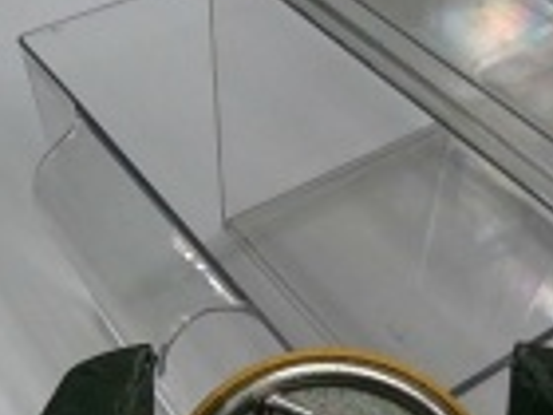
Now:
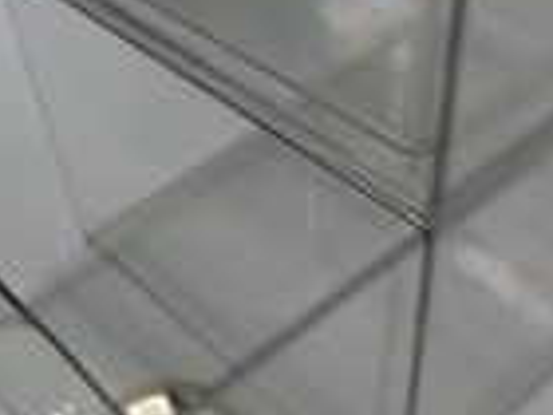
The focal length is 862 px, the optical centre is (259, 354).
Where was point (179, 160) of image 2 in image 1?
[324, 160]
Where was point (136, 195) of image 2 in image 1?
[278, 189]
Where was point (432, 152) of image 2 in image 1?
out of view
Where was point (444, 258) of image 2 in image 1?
out of view
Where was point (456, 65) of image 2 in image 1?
out of view
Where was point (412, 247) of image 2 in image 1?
out of view
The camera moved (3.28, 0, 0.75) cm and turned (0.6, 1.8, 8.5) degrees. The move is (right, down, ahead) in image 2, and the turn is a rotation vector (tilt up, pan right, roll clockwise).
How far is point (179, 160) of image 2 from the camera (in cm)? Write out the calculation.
In image 1: (324, 160)
Lens distortion: small
Without the rotation = (324, 160) rotated by (-0.6, -1.8, -8.5) degrees = (268, 164)
Disparity in x = 268 - 179 = 89 px
Pixels from centre = 268 - 259 = 9 px
Depth = (focal length × move right - pixels from centre × move ahead) / disparity = (862 × 3.28 - 9 × 0.75) / 89 = (2827.36 - 6.75) / 89 = 2820.61 / 89 = 31.7 cm
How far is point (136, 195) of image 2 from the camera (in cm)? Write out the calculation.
In image 1: (278, 189)
Lens distortion: small
Without the rotation = (278, 189) rotated by (-0.6, -1.8, -8.5) degrees = (227, 199)
Disparity in x = 227 - 136 = 91 px
Pixels from centre = 227 - 259 = -32 px
Depth = (focal length × move right - pixels from centre × move ahead) / disparity = (862 × 3.28 - (-32) × 0.75) / 91 = (2827.36 - (-24)) / 91 = 2851.36 / 91 = 31.3 cm
